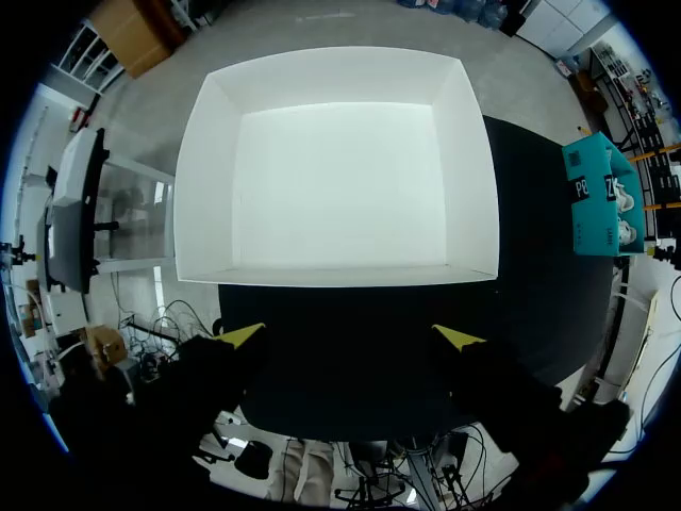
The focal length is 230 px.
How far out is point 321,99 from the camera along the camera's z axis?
334 millimetres

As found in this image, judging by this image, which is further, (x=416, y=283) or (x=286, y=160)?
(x=286, y=160)

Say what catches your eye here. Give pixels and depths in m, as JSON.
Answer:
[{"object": "white box", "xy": [202, 193], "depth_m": 0.263}]

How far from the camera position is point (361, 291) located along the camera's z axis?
1.159ft

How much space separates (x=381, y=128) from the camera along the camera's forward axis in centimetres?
34.5

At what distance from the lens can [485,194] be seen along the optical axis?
0.739 ft

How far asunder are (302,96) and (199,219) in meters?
0.27

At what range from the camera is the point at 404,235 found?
349 millimetres

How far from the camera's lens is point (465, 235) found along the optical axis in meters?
0.29

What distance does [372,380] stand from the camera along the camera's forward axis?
355 millimetres

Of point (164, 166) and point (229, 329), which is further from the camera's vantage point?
point (164, 166)

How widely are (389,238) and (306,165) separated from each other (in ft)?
0.59

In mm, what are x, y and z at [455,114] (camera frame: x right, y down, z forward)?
(159, -198, 260)

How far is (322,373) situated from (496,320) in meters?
0.34

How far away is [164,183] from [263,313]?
1.32 meters

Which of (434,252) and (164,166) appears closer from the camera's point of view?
(434,252)

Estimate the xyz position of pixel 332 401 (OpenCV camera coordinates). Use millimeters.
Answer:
(-30, 295, 356)

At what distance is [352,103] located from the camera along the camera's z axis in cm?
34.5
